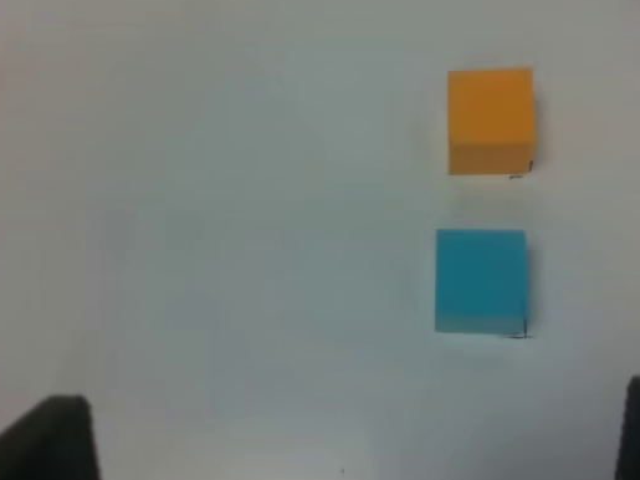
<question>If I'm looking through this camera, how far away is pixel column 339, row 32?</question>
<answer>44.2 cm</answer>
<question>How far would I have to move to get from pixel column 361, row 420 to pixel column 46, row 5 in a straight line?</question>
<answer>32.1 cm</answer>
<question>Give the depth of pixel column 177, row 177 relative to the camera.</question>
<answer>42.4 cm</answer>
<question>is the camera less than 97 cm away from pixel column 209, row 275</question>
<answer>yes</answer>
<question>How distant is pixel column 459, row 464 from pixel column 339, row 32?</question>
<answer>24.7 cm</answer>
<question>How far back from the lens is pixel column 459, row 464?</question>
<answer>35.5 cm</answer>
